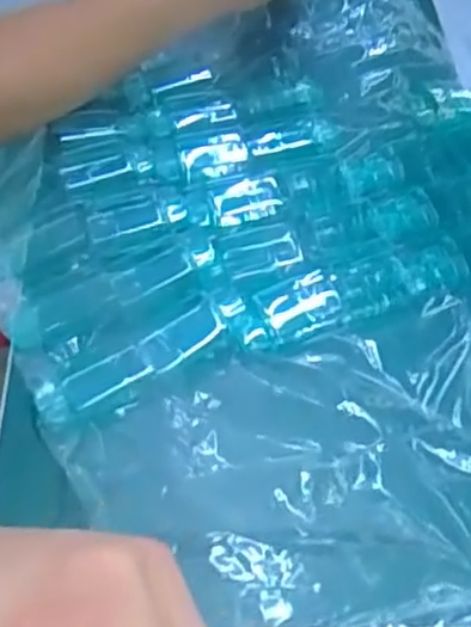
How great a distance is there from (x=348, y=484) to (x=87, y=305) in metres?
0.163

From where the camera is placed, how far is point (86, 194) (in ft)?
1.529

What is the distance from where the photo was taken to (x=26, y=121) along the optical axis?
46.1 centimetres

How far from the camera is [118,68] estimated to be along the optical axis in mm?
476

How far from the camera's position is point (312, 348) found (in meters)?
0.429

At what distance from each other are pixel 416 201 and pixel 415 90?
94 millimetres

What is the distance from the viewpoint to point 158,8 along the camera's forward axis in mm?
467

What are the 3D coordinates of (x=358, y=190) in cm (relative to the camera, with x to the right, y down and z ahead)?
(7.7, -7.8, 49.1)

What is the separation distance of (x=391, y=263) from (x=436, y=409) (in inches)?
3.63

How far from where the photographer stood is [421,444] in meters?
0.395

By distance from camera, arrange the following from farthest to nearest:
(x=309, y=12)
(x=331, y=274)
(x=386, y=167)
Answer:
(x=309, y=12) > (x=386, y=167) > (x=331, y=274)

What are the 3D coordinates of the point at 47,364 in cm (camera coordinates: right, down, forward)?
(-9.8, 2.6, 41.5)

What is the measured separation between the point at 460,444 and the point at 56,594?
0.246 metres

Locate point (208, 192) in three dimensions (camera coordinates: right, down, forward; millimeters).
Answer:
(-17, -75, 480)

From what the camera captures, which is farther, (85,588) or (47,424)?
(47,424)

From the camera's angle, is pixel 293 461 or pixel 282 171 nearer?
pixel 293 461

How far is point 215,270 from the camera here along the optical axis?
447 mm

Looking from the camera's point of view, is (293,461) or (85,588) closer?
(85,588)

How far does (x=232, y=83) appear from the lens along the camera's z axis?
53.9 centimetres

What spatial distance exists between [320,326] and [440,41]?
27.9 centimetres

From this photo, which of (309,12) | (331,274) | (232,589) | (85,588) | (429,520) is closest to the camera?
(85,588)

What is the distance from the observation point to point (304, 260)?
458mm

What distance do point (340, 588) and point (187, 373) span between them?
0.425ft
